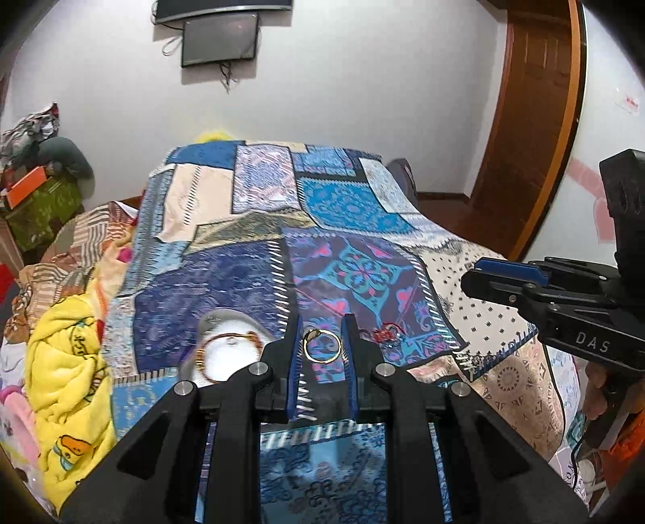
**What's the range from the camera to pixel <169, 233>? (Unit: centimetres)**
41.8 centimetres

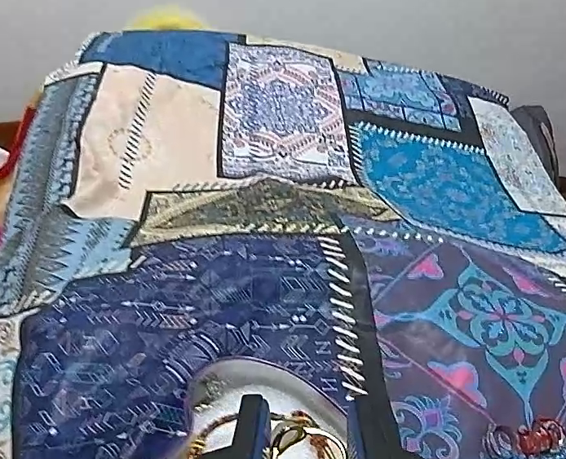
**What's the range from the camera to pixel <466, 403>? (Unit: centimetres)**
26.9 centimetres

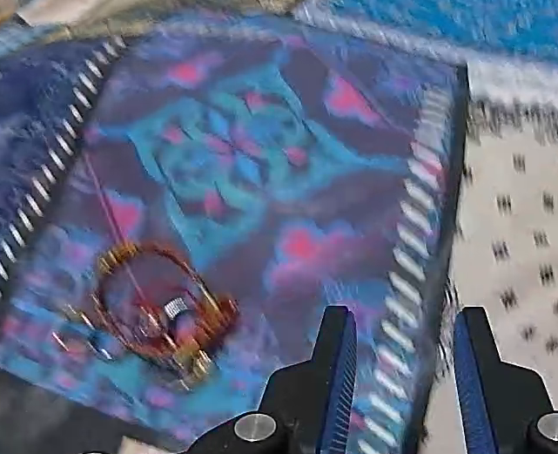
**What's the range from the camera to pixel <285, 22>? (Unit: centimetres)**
33.9 centimetres

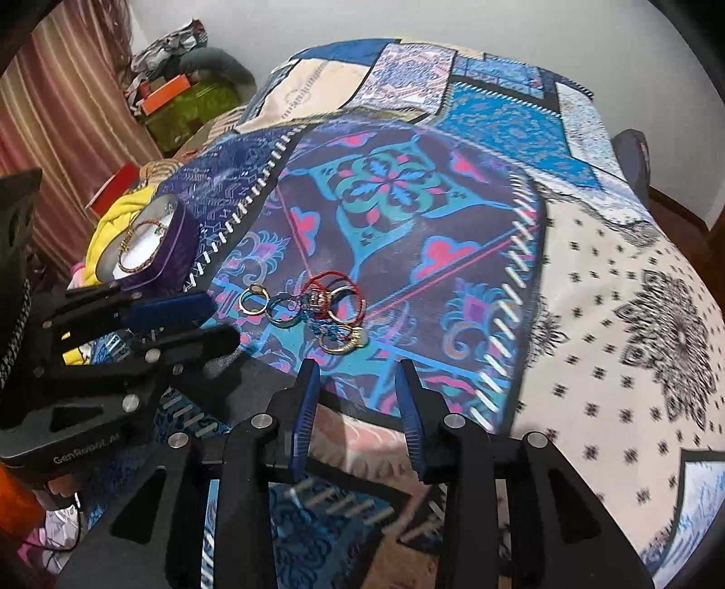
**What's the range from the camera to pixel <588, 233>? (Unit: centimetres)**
13.4 centimetres

